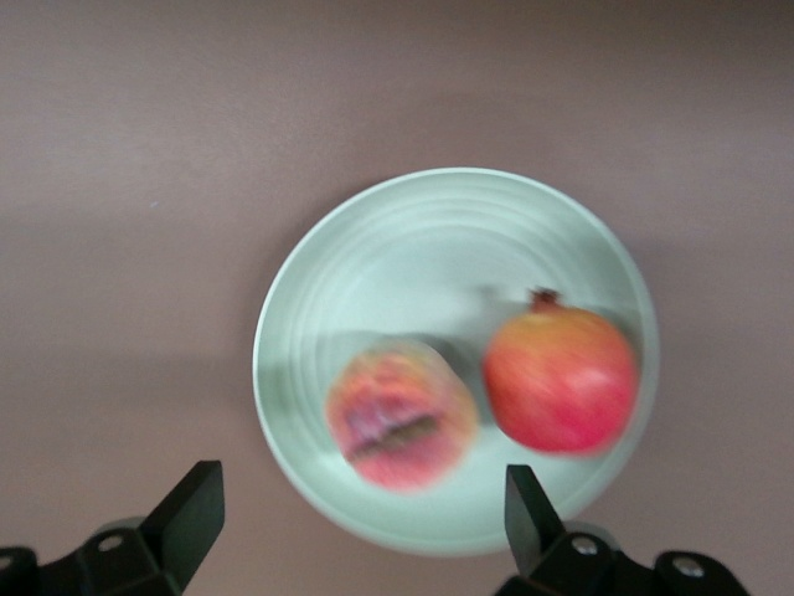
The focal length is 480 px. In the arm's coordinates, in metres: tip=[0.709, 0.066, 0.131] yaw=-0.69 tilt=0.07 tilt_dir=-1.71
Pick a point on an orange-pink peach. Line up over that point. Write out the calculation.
Orange-pink peach: pixel (402, 415)
Where the gripper would land: (370, 401)
Offset right in the picture ~ 0.016 m
Offset up in the picture ~ -0.006 m
Picture right, in the arm's axes = (cos(yaw), sin(yaw)) = (cos(-0.69), sin(-0.69)) = (0.771, -0.637)
Picture up, in the arm's axes = (-sin(yaw), cos(yaw)) = (0.637, 0.771)
Move = offset right * picture right + offset up * picture up = 0.016 * (0.771, -0.637) + (-0.006) * (0.637, 0.771) = (0.009, -0.015) m
New position = tip + move = (0.709, 0.066) + (0.009, -0.015) = (0.718, 0.051) m
Length of the move = sqrt(0.009**2 + (-0.015)**2) = 0.017 m
Already lined up (within 0.02 m)? 0.017 < 0.02, so yes
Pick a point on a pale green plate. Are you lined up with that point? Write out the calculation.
Pale green plate: pixel (372, 272)
Where the gripper would land: (370, 401)
Offset right in the picture ~ 0.002 m
Offset up in the picture ~ 0.055 m
Picture right, in the arm's axes = (cos(yaw), sin(yaw)) = (cos(-0.69), sin(-0.69)) = (0.771, -0.637)
Picture up, in the arm's axes = (-sin(yaw), cos(yaw)) = (0.637, 0.771)
Move = offset right * picture right + offset up * picture up = 0.002 * (0.771, -0.637) + 0.055 * (0.637, 0.771) = (0.037, 0.041) m
New position = tip + move = (0.709, 0.066) + (0.037, 0.041) = (0.746, 0.107) m
Length of the move = sqrt(0.037**2 + 0.041**2) = 0.055 m
Lined up (within 0.02 m)? 0.055 >= 0.02, so no
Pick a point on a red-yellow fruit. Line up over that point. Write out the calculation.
Red-yellow fruit: pixel (560, 378)
Where the gripper would land: (370, 401)
Offset right in the picture ~ 0.089 m
Offset up in the picture ~ 0.011 m
Picture right, in the arm's axes = (cos(yaw), sin(yaw)) = (cos(-0.69), sin(-0.69)) = (0.771, -0.637)
Picture up, in the arm's axes = (-sin(yaw), cos(yaw)) = (0.637, 0.771)
Move = offset right * picture right + offset up * picture up = 0.089 * (0.771, -0.637) + 0.011 * (0.637, 0.771) = (0.076, -0.048) m
New position = tip + move = (0.709, 0.066) + (0.076, -0.048) = (0.785, 0.018) m
Length of the move = sqrt(0.076**2 + (-0.048)**2) = 0.090 m
Already lined up (within 0.02 m)? 0.090 >= 0.02, so no
